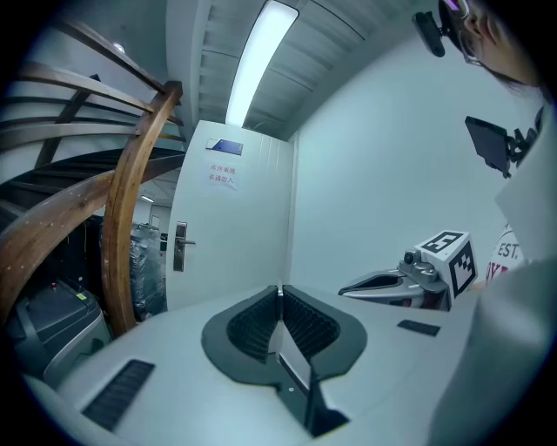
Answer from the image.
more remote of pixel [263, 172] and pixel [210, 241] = Pixel [263, 172]
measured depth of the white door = 93.7 centimeters
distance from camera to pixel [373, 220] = 51.2 centimeters
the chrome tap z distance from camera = Not in the image
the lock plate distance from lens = 77.9 centimeters
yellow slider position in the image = Not found
